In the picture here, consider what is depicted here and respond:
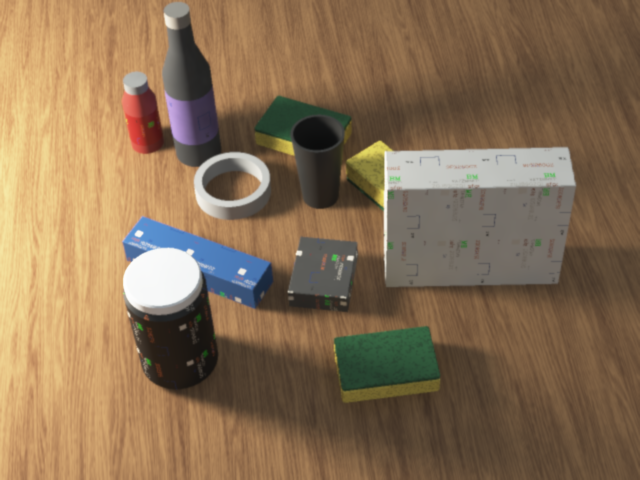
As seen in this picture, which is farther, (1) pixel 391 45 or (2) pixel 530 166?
(1) pixel 391 45

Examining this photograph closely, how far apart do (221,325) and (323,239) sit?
16.1 centimetres

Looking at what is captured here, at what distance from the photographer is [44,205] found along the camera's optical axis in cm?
149.1

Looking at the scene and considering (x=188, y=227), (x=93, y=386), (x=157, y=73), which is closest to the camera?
(x=93, y=386)

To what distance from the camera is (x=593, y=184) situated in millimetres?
1481

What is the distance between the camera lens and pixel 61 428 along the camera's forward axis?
1271 mm

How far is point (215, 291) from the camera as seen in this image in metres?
1.381

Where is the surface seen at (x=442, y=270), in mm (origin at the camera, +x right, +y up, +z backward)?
(142, -35, -1359)

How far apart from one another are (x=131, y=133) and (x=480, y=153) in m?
0.486

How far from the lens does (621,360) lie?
1303 millimetres

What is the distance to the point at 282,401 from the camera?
1283 mm

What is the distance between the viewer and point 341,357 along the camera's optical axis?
1.284 metres

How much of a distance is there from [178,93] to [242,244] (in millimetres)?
200

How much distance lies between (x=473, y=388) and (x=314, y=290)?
213 mm

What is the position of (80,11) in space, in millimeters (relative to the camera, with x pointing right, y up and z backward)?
(-358, 341, -1752)

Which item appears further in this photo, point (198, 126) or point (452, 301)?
point (198, 126)

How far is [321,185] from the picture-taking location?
143.2 cm
